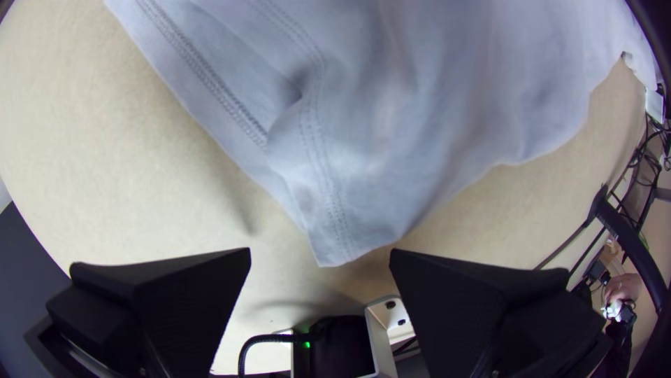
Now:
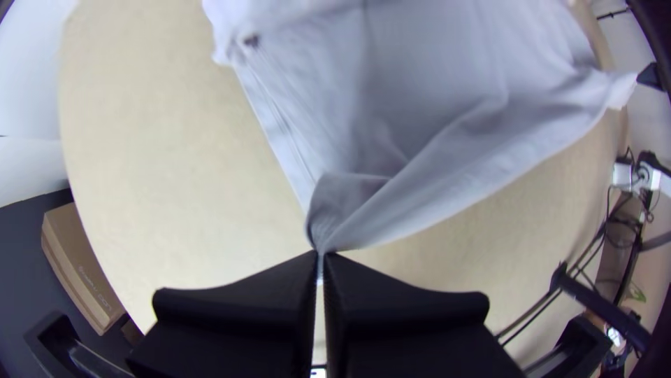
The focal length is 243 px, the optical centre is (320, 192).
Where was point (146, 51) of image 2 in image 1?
out of view
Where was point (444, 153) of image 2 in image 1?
out of view
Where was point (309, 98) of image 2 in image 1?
out of view
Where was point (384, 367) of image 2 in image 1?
on the gripper
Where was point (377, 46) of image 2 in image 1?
out of view
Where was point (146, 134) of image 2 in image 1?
out of view
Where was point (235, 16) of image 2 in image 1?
out of view
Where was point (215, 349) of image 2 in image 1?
on the gripper
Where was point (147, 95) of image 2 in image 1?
out of view
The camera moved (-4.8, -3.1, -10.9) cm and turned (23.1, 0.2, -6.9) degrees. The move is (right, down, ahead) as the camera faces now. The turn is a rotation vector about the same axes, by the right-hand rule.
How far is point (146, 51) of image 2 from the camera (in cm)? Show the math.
Match in image 1: out of view, so can't triangulate
Depth ≈ 16.7 cm
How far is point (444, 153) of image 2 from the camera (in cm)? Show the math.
Match in image 1: out of view, so can't triangulate
Depth ≈ 17.8 cm
